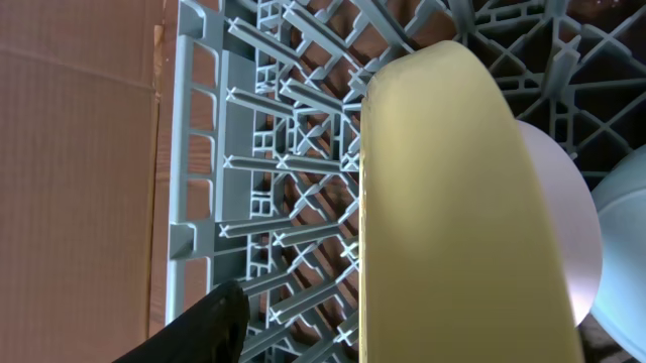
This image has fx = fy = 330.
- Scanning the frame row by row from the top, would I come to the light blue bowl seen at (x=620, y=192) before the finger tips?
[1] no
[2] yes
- 2
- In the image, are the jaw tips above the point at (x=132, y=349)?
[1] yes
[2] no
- 1
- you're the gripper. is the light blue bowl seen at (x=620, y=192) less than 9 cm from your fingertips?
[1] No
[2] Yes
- 1
